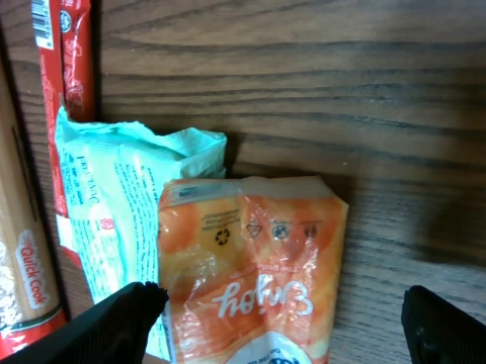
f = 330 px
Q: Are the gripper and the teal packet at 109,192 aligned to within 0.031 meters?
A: nope
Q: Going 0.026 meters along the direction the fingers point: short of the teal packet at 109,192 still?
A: yep
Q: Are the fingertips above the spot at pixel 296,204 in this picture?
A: nope
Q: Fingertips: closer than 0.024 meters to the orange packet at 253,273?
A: yep
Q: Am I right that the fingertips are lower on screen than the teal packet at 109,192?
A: yep
